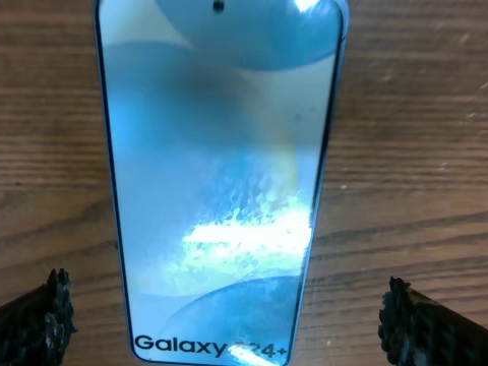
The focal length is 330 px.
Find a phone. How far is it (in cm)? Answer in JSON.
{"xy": [221, 67], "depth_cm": 10.0}
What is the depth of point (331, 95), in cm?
10.4
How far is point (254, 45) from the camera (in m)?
0.097
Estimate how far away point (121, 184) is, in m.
0.118
